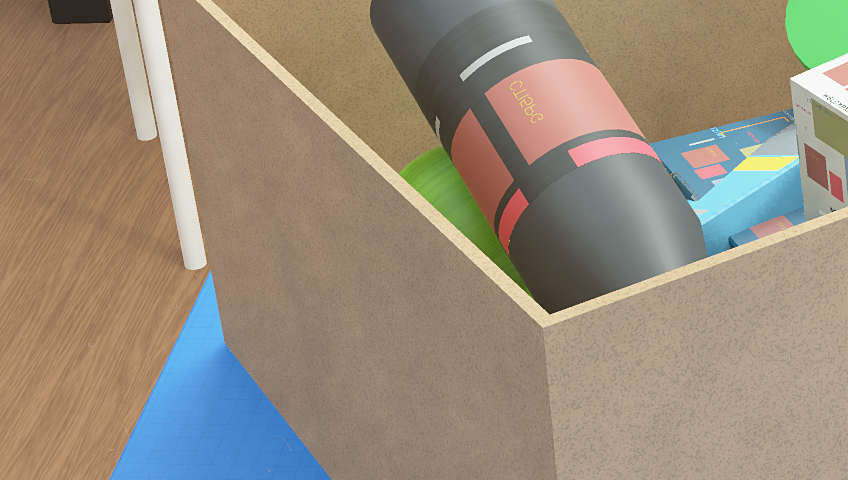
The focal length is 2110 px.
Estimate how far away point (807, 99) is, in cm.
70.9
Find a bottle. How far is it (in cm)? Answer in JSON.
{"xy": [541, 145], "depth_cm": 68.9}
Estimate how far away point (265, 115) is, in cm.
70.7
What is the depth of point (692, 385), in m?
0.570
